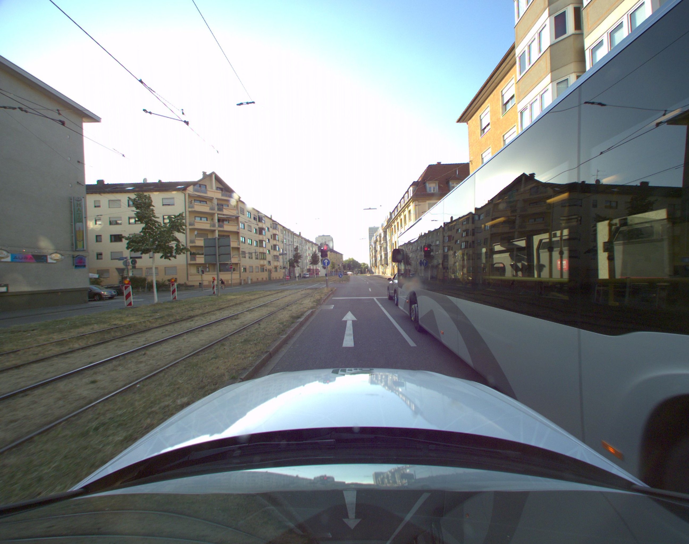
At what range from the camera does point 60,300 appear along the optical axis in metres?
18.4

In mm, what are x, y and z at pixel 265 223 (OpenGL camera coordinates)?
(-20242, 11107, -61974)

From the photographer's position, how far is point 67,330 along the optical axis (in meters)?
7.85

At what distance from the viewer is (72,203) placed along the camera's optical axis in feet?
63.4

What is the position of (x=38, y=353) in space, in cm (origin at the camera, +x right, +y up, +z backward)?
(-680, -178, -563)

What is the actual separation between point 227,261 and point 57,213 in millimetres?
12318

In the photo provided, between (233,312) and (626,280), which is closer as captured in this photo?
(626,280)

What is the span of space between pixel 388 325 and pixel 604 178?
17.5 feet

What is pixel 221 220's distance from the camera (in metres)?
46.0

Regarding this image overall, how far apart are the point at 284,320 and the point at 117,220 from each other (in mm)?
49565

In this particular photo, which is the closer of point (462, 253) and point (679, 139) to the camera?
point (679, 139)

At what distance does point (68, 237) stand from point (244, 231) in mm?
31851

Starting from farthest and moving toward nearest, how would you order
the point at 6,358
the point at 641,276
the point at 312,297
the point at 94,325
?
the point at 312,297
the point at 94,325
the point at 6,358
the point at 641,276

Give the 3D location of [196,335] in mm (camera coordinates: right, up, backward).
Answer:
(-3959, -1678, -6686)

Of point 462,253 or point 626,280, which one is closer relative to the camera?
point 626,280

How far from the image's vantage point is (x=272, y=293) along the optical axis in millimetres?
20848

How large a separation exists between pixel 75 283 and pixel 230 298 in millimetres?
12864

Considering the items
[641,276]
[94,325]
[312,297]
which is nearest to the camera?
[641,276]

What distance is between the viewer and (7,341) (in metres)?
6.67

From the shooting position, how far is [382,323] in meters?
7.72

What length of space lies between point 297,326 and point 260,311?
15.5 feet

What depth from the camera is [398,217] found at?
4781cm

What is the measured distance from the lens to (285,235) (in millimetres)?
79019
